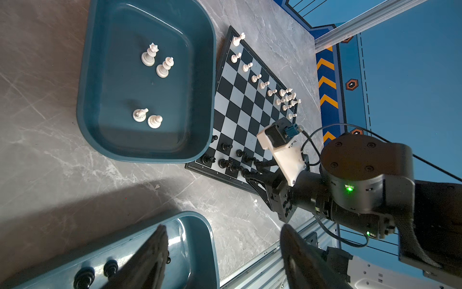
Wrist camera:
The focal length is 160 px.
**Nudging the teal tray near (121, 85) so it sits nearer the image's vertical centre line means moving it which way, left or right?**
Right

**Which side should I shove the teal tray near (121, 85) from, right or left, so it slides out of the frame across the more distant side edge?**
Left

